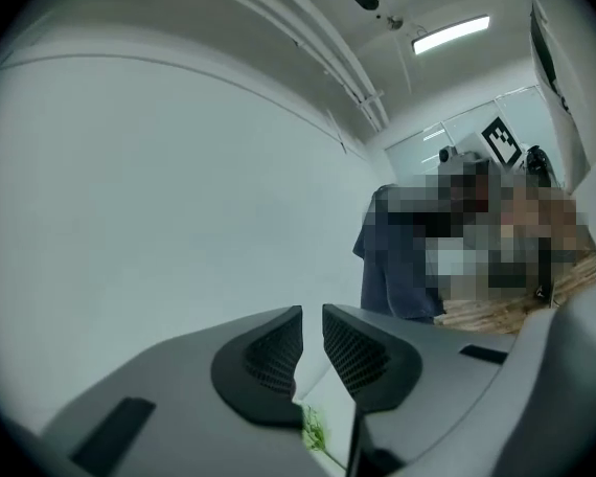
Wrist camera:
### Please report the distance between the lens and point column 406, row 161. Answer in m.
approximately 2.080 meters

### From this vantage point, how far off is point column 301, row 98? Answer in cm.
approximately 118.2 centimeters

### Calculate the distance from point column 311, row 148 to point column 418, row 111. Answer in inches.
approximately 97.5 inches

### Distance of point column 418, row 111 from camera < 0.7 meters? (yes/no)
no

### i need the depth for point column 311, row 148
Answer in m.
approximately 0.979 meters

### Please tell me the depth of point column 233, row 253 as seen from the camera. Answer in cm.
approximately 46.1 centimeters

